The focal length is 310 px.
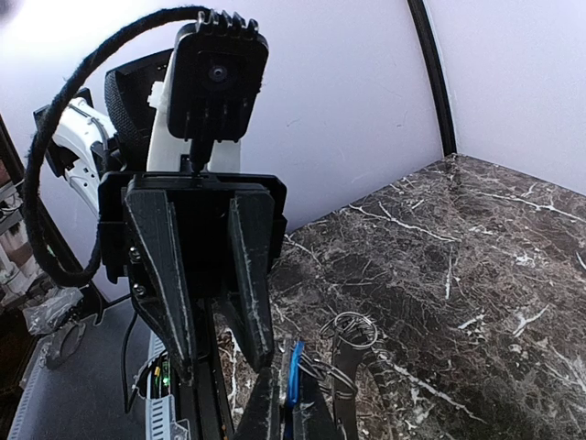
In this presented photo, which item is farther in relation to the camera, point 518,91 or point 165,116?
point 518,91

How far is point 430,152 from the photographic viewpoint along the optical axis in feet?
2.64

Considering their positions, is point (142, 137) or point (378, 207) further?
point (378, 207)

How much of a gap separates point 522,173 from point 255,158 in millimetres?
599

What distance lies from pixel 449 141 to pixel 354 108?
310 millimetres

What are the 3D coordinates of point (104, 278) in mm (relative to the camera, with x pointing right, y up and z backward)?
(-427, -136, -657)

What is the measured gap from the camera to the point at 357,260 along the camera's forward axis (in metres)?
0.52

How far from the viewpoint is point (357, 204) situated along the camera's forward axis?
0.69 meters

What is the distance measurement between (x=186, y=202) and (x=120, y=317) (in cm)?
60.5

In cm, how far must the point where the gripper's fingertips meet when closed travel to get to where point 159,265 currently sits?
6.0

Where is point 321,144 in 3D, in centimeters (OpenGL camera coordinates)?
(8.6, 17.4, -70.0)

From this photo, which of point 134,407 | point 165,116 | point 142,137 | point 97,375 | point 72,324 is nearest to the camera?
point 165,116

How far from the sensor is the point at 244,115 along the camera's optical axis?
0.13m

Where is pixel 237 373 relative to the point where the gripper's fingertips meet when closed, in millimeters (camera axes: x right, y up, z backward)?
(-64, -157, -299)

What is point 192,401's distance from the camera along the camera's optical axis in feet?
1.19

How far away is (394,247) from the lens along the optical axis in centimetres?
51.8

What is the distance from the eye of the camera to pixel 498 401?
0.758 ft

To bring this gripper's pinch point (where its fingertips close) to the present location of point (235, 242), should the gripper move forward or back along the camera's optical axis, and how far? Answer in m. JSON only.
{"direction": "forward", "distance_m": 0.035}

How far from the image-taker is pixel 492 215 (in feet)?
1.58

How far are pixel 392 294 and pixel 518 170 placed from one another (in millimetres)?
484

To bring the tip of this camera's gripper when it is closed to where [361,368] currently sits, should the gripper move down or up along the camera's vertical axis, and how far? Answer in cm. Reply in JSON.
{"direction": "down", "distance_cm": 12.4}

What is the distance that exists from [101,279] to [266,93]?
22.44 inches

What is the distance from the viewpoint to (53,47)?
0.45 meters

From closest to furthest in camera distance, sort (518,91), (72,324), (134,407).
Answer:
(134,407) < (518,91) < (72,324)

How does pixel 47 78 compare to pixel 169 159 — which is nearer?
pixel 169 159

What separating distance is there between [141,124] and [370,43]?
659 millimetres

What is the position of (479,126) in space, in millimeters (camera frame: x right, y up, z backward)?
(491, 236, -662)
